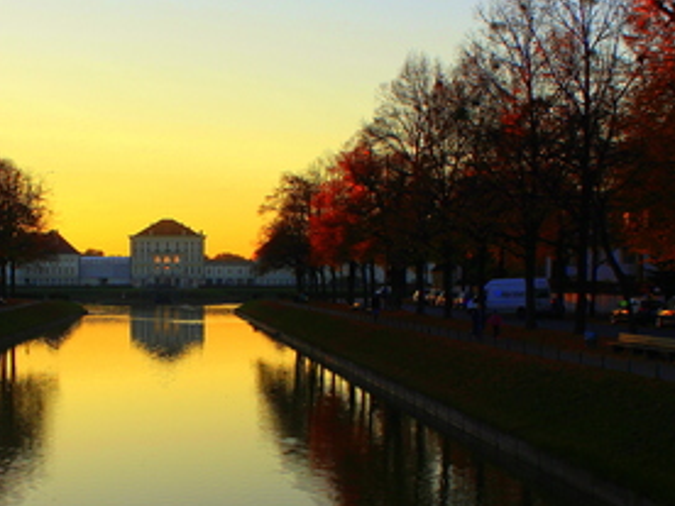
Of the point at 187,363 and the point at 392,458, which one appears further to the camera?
the point at 187,363

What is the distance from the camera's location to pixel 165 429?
30.0m

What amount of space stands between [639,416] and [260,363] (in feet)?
103

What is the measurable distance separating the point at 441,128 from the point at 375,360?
18.6m

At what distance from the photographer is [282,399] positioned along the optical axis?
38207 mm

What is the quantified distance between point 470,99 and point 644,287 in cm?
3197

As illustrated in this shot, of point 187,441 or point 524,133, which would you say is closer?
point 187,441

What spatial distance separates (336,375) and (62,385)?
39.9 ft

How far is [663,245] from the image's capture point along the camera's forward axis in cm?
5059

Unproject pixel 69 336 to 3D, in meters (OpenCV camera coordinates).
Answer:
(-16.84, 5.22, 76.92)

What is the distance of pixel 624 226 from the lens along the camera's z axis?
57934 mm

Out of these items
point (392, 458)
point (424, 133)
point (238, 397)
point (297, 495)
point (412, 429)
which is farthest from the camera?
point (424, 133)

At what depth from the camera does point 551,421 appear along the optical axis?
27.3 metres

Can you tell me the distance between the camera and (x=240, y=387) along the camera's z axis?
42014 mm

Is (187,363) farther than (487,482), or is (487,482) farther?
(187,363)

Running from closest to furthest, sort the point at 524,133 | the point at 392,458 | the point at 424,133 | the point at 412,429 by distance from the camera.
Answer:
the point at 392,458 → the point at 412,429 → the point at 524,133 → the point at 424,133

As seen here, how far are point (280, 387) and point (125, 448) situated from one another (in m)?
16.3

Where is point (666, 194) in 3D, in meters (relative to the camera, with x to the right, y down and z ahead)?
(10.31, -1.81, 41.05)

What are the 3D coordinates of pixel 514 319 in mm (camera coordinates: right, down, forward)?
(9677, 3693, 70163)

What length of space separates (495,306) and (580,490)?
5352 centimetres

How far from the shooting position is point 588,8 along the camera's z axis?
155 feet

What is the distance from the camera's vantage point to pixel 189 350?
62165 millimetres

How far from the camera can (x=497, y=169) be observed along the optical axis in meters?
48.6
